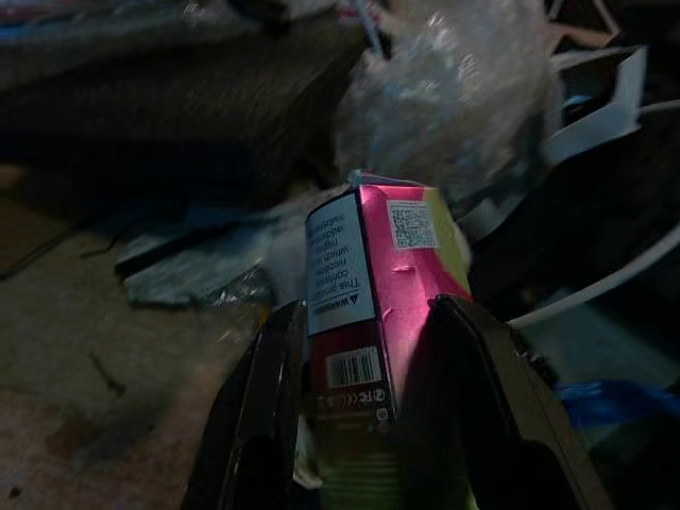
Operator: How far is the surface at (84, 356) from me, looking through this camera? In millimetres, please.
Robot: 160
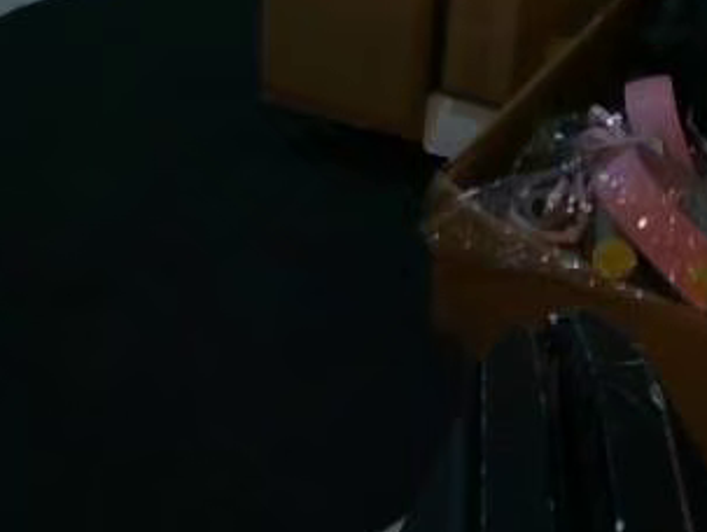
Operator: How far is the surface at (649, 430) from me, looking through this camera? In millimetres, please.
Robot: 77
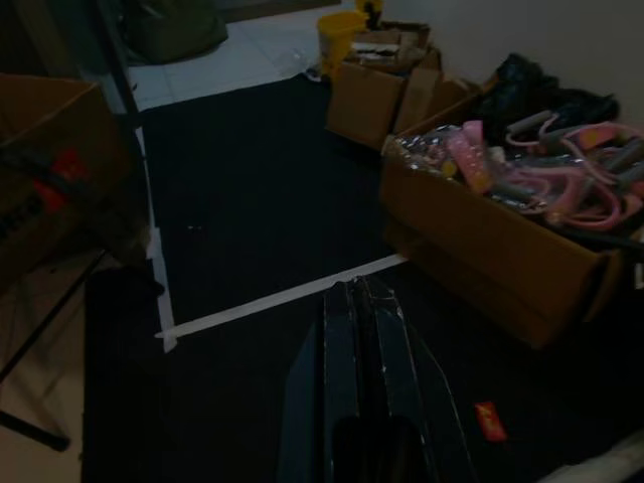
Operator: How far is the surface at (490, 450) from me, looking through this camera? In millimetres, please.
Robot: 771
